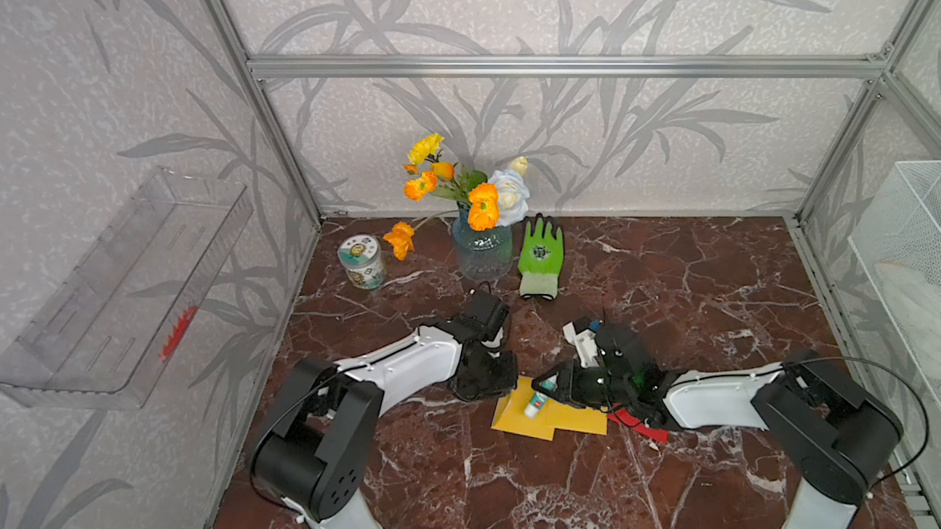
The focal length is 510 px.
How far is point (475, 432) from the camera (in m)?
0.901
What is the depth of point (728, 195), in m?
1.239
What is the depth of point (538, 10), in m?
0.907
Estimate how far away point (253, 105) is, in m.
0.995
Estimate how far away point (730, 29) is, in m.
0.935
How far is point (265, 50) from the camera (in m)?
0.954
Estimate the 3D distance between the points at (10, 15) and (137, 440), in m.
0.553
